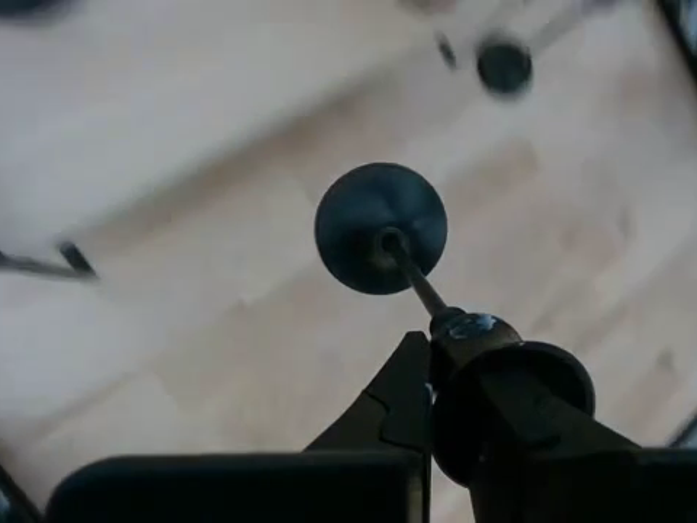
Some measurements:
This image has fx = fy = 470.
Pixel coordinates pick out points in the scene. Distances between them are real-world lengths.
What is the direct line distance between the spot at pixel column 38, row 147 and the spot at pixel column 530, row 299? About 44.9 cm.
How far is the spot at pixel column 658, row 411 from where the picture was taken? About 54.3 cm.
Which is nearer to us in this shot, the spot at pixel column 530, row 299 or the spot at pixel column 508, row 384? The spot at pixel column 508, row 384.
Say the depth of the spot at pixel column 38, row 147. About 25.9 cm.
